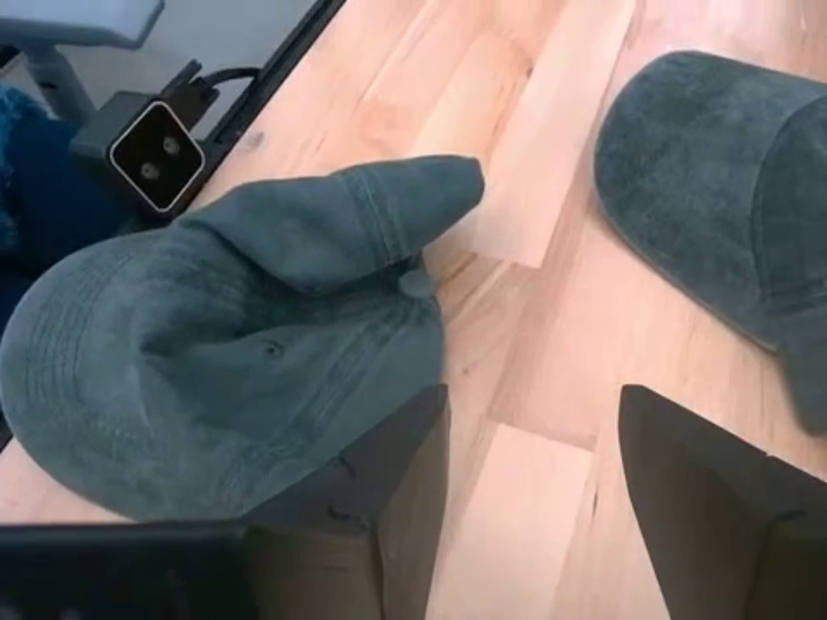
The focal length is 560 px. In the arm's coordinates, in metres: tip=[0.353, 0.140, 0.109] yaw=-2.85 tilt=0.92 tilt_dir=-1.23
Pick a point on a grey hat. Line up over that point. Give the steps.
Grey hat: at (826, 205)
Spot straight below the gripper: (539, 530)
Gap right in the image ≈ 0.115 m
Gap up in the image ≈ 0.105 m
Image right, in the arm's axes = (cos(yaw), sin(yaw)) = (cos(-2.85), sin(-2.85)) = (-0.958, -0.287)
Image up, in the arm's axes = (-sin(yaw), cos(yaw)) = (0.287, -0.958)
Move = gap right × image right + gap up × image up = 0.115 × (-0.958, -0.287) + 0.105 × (0.287, -0.958) = (-0.080, -0.134) m
Target = tip + move = (0.353, 0.140) + (-0.080, -0.134) = (0.273, 0.006) m
Length of the move = √((-0.080)² + (-0.134)²) = 0.156 m
Lined up before the move (within 0.02 m)? 0.156 ≥ 0.02, so no
